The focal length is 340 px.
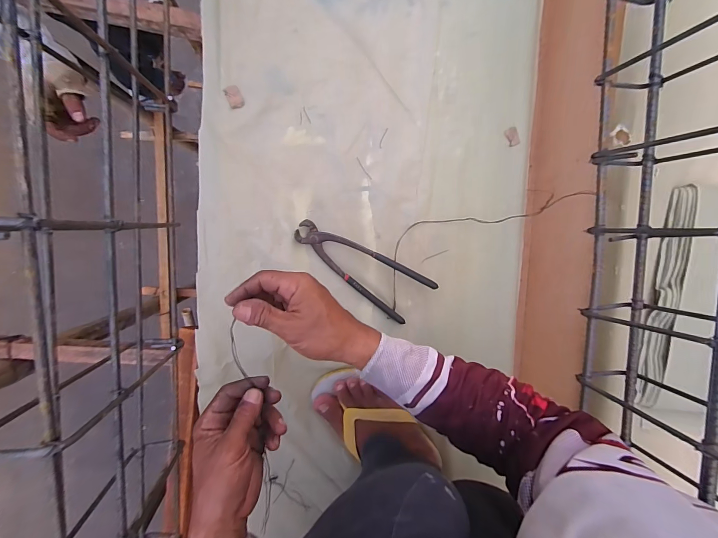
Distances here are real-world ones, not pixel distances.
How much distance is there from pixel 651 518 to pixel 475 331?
0.38 m

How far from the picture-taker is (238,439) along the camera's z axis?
0.31m

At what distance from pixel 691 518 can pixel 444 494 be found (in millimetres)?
146

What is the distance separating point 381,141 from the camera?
1.654 feet

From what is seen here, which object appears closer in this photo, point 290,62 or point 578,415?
point 578,415

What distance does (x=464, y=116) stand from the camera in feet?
1.69

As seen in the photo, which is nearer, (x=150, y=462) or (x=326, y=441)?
(x=326, y=441)

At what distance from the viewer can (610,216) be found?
0.55 m

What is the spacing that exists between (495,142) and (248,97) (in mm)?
378

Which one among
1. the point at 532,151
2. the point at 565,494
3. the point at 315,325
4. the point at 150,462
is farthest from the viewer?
the point at 532,151

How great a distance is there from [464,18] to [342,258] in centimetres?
40.1

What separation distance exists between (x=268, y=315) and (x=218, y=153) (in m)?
0.28

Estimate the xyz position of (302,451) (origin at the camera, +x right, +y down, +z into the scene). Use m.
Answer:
(-0.088, 0.285, 0.527)

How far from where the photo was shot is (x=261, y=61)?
462 mm

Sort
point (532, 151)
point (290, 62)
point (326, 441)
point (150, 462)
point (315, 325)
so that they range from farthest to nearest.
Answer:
point (532, 151), point (150, 462), point (326, 441), point (290, 62), point (315, 325)

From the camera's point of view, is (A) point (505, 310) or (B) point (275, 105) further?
(A) point (505, 310)

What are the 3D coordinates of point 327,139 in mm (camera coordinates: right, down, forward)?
(-45, -189, 490)

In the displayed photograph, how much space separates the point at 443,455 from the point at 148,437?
1.667 feet

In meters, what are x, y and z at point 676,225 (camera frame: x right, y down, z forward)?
(0.515, -0.071, 0.543)

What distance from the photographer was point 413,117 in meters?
0.50

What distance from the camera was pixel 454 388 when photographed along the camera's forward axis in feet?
1.09

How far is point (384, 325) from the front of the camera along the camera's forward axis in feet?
1.73

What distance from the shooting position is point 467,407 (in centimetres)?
33.0
